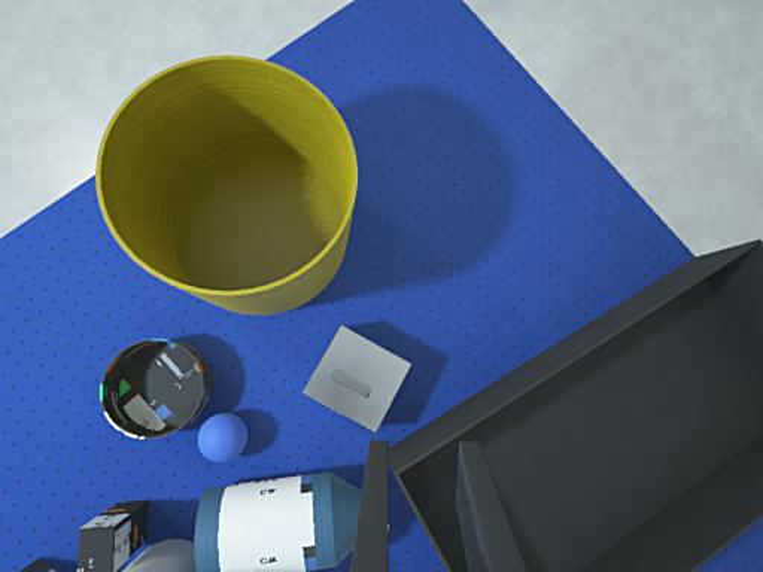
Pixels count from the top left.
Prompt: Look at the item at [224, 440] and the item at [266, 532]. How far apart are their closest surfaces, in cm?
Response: Around 1.7 cm.

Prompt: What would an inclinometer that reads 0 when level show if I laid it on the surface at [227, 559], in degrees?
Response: Around 12°.

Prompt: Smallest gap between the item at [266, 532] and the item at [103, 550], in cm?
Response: Around 5.0 cm.

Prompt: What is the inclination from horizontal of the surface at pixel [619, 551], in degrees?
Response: Around 89°.

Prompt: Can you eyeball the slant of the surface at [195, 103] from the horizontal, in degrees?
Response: Around 90°.

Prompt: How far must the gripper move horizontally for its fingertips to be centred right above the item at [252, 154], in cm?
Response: Around 16.5 cm.

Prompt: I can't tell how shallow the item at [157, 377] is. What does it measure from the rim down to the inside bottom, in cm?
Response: Around 2.8 cm.

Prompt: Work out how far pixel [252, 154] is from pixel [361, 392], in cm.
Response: Around 22.3 cm.

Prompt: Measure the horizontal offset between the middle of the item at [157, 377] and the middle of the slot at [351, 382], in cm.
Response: Around 14.6 cm.

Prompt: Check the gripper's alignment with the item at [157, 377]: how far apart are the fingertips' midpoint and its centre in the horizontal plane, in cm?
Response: Around 15.4 cm.

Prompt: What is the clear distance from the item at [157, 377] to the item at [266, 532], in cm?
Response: Around 4.7 cm.

